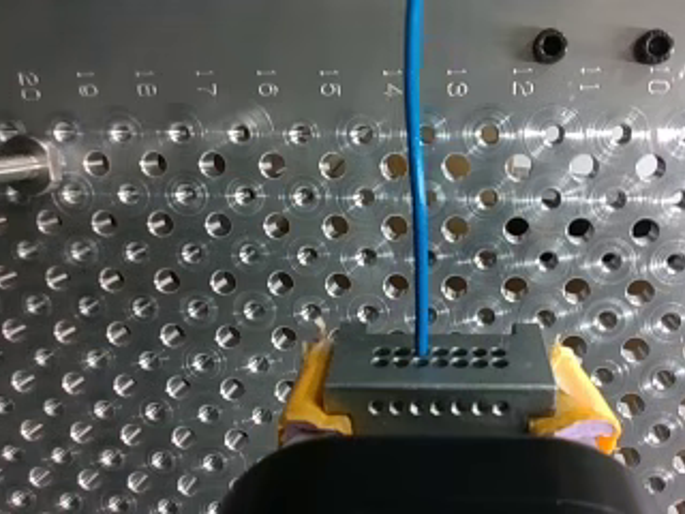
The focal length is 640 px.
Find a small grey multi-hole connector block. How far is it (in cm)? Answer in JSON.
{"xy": [474, 390], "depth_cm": 10.9}
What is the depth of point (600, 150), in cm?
20.0
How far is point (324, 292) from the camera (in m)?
0.221
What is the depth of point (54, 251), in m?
0.226
